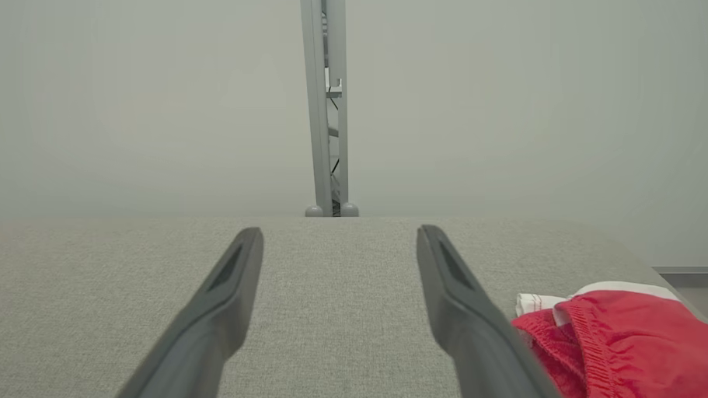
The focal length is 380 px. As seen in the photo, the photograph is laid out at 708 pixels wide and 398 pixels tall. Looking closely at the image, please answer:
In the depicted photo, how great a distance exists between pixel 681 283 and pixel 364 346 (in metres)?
0.968

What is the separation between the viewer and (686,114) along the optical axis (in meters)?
0.733

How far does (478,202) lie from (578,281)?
0.438 m

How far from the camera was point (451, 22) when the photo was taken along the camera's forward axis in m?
0.672

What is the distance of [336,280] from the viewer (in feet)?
1.256

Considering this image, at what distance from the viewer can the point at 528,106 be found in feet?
2.400

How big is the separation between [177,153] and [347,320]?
0.594m

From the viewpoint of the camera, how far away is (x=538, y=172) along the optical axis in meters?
0.790

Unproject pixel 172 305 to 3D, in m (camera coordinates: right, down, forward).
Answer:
(-0.170, 0.099, 0.346)

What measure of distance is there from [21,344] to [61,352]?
0.140 feet

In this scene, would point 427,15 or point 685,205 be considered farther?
point 685,205

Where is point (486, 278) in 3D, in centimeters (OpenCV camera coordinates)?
(13.3, 8.1, 39.1)

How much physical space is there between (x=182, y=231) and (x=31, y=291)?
168mm

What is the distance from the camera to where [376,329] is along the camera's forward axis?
32.3 centimetres

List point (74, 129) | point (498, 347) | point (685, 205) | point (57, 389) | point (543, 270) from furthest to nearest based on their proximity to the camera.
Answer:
point (685, 205), point (74, 129), point (543, 270), point (57, 389), point (498, 347)

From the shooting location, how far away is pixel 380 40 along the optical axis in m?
0.686

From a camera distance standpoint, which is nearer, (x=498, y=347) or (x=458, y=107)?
(x=498, y=347)

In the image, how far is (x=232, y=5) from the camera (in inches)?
25.66

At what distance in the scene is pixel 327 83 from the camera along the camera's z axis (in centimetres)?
72.5

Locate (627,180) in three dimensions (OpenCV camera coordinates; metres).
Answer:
(0.553, -0.037, 0.794)

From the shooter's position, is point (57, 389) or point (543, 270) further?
point (543, 270)

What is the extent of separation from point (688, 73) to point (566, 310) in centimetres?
67.7

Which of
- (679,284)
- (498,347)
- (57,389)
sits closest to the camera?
(498,347)
